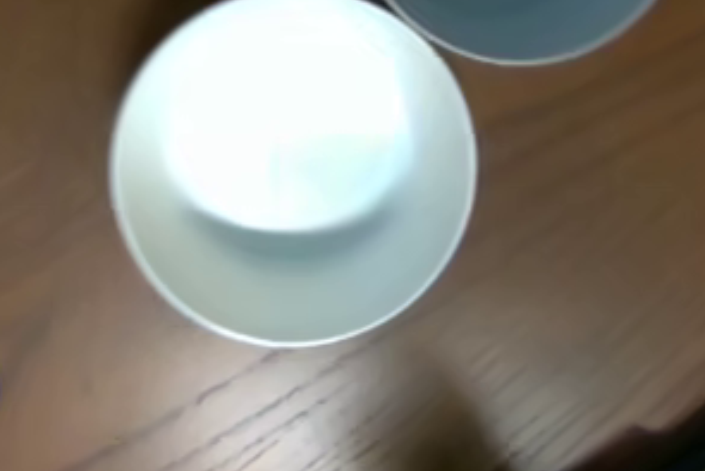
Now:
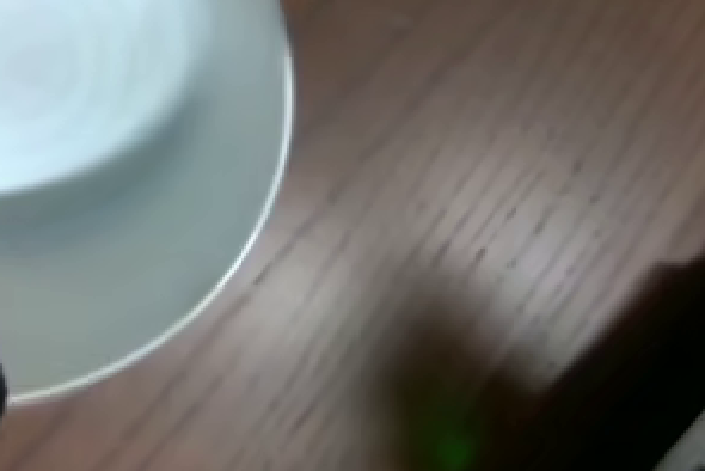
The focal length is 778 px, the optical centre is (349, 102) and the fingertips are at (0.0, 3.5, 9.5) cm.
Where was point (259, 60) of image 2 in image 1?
[447, 197]
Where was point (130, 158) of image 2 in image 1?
[332, 234]
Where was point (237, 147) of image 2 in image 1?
[407, 247]
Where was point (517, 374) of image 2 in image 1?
out of view
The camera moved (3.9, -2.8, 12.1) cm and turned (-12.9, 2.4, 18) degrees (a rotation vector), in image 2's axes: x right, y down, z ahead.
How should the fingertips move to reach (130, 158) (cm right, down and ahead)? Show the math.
Same point in image 1: (332, 234)
Lens distortion: small
Corrected for the turn = (332, 234) rotated by (12.9, -2.4, -18) degrees = (314, 64)
Disparity in x = 314 - 130 = 184 px
Pixels from centre = 314 - 349 = -35 px
Depth = (focal length × move right - pixels from centre × move ahead) / disparity = (778 × 3.9 - (-35) × 12.1) / 184 = (3034.2 - (-423.5)) / 184 = 3457.7 / 184 = 18.8 cm
Right of the camera = (x - centre x) × depth / focal length = (130 - 349) × 18.8 / 778 = -5.3 cm
Down from the camera = (y - centre y) × depth / focal length = (158 - 102) × 18.8 / 778 = 1.4 cm
From the fingertips = (right, down, depth) - fingertips = (-5.3, 1.4, 18.8) - (0.0, 3.5, 9.5) = (-5.3, -2.1, 9.3) cm
Would the fingertips close on that exact spot? no
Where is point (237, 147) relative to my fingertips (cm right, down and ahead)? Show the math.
Same point in image 1: (407, 247)
Lens distortion: small
Corrected for the turn = (407, 247) rotated by (12.9, -2.4, -18) degrees = (388, 53)
Disparity in x = 388 - 237 = 151 px
Pixels from centre = 388 - 349 = 39 px
Depth = (focal length × move right - pixels from centre × move ahead) / disparity = (778 × 3.9 - 39 × 12.1) / 151 = (3034.2 - 471.9) / 151 = 2562.3 / 151 = 17.0 cm
Right of the camera = (x - centre x) × depth / focal length = (237 - 349) × 17.0 / 778 = -2.4 cm
Down from the camera = (y - centre y) × depth / focal length = (147 - 102) × 17.0 / 778 = 1.0 cm
From the fingertips = (right, down, depth) - fingertips = (-2.4, 1.0, 17.0) - (0.0, 3.5, 9.5) = (-2.4, -2.5, 7.5) cm
Would the fingertips close on that exact spot? no
